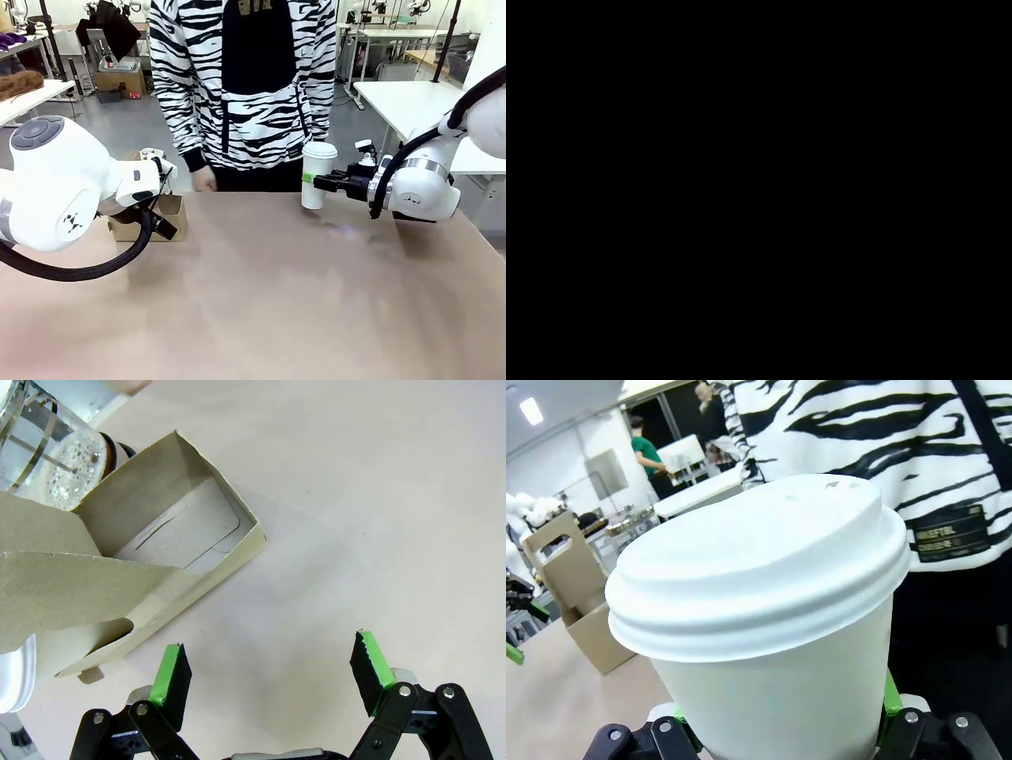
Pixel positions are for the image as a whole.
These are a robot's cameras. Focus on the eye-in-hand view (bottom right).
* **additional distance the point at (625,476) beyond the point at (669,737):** 553 centimetres
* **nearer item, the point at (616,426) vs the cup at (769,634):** the cup at (769,634)
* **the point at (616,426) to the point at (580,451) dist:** 80 centimetres
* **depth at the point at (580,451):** 513 centimetres
